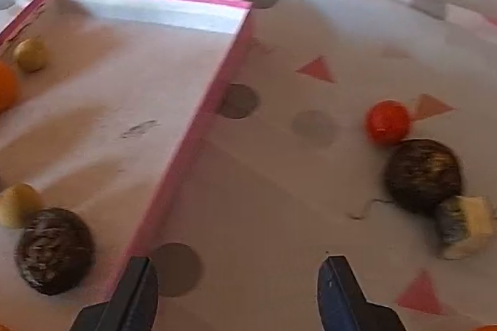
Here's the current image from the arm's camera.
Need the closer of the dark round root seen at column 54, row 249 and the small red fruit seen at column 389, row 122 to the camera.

The dark round root is closest.

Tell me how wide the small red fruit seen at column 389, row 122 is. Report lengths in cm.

I'd say 3 centimetres.

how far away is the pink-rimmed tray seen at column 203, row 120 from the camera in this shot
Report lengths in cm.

Looks like 26 centimetres.

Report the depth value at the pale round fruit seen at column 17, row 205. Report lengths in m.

I'd say 0.22 metres.

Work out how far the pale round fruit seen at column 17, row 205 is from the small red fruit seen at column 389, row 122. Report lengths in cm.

Around 22 centimetres.

